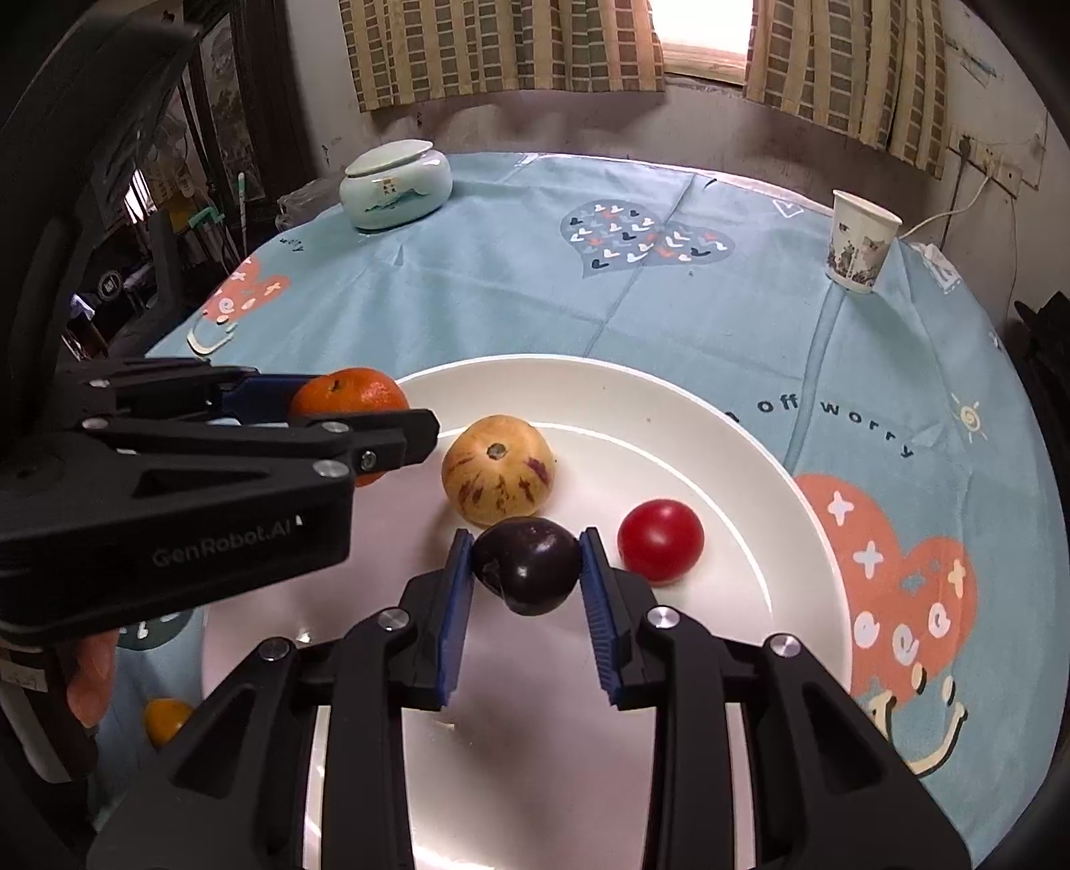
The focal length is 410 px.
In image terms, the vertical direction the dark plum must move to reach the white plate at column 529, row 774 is down.
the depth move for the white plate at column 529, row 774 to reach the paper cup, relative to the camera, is farther
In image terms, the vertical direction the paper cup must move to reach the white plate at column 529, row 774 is down.
